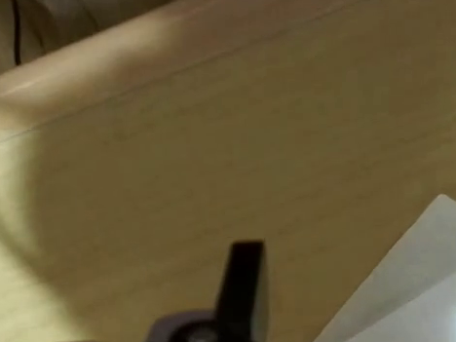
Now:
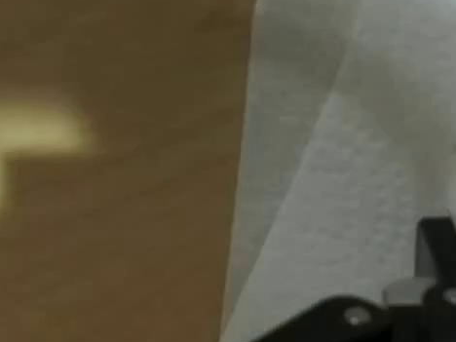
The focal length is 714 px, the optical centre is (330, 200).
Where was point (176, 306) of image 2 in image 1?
out of view
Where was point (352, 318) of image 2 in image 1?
on the gripper
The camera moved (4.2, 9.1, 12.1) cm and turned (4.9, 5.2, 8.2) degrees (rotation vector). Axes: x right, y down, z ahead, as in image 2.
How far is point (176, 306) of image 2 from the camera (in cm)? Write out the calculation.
Match in image 1: out of view, so can't triangulate
Depth ≈ 19.4 cm
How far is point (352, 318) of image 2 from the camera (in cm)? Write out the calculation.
Match in image 1: it moves with the camera, so can't triangulate
Depth ≈ 12.0 cm
